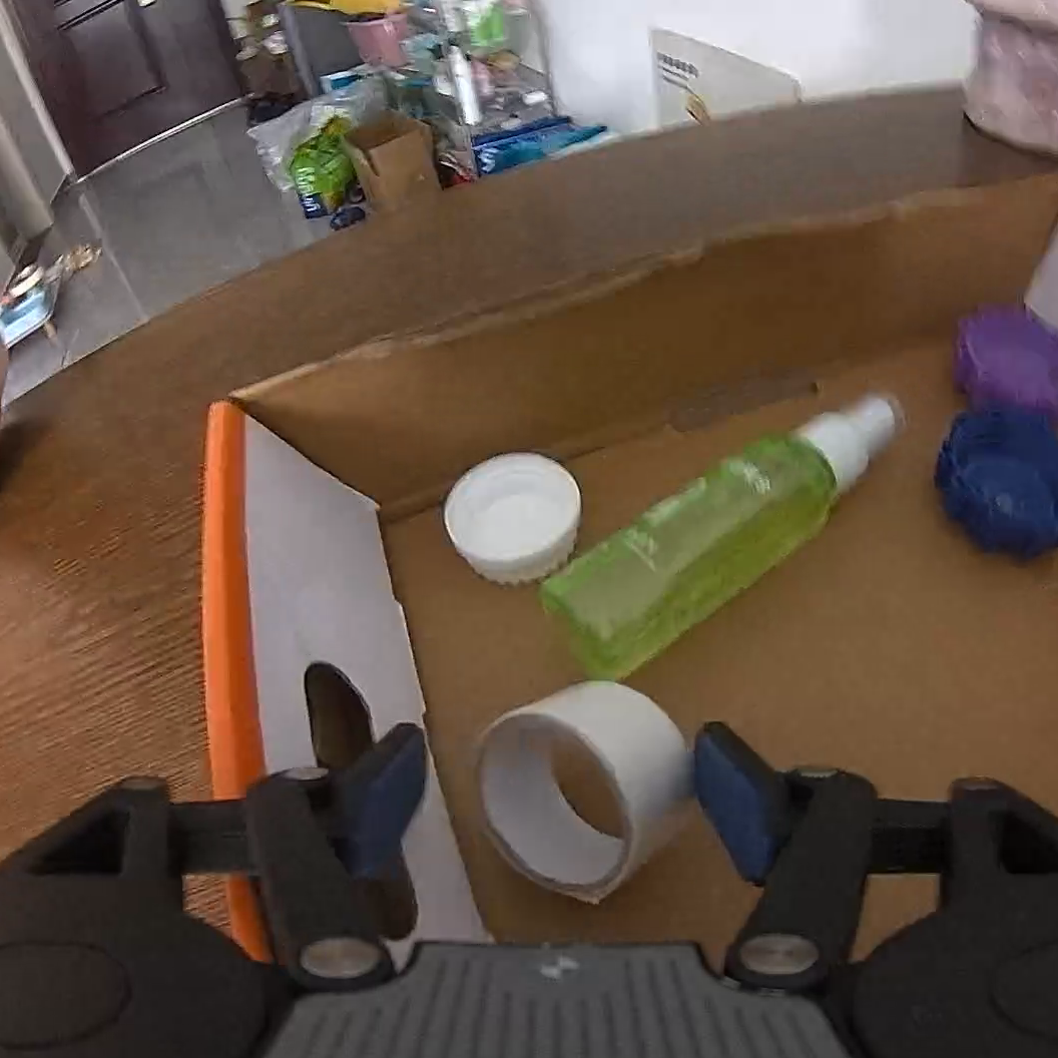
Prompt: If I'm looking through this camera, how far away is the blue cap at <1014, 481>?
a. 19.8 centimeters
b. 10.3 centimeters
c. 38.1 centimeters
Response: a.

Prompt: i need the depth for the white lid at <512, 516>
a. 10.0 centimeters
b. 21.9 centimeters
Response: b.

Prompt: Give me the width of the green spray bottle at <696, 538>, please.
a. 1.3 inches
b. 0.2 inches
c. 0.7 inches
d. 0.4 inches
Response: a.

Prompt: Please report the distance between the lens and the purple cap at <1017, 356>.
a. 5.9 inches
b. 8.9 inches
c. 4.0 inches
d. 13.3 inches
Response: b.

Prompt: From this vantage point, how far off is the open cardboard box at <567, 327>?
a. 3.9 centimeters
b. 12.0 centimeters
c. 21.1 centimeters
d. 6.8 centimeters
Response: c.

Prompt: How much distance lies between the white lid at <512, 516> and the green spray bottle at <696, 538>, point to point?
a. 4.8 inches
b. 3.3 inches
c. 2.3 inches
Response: c.

